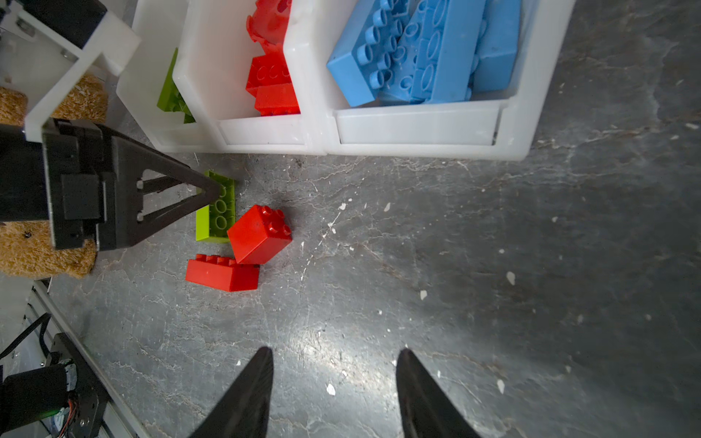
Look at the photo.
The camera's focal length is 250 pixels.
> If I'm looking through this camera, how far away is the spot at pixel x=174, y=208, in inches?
8 inches
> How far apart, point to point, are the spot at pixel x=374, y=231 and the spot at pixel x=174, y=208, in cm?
16 centimeters
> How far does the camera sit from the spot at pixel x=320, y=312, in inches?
8 inches
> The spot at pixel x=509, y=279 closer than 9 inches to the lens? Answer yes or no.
yes
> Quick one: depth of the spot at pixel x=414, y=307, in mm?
165 millimeters
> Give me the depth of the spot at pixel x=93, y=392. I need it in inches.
13 inches
